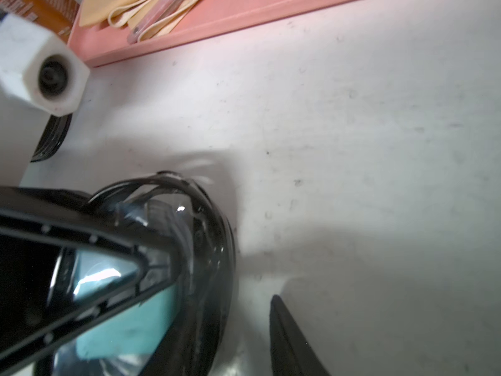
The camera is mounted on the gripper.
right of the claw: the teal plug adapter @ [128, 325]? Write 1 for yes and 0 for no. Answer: 0
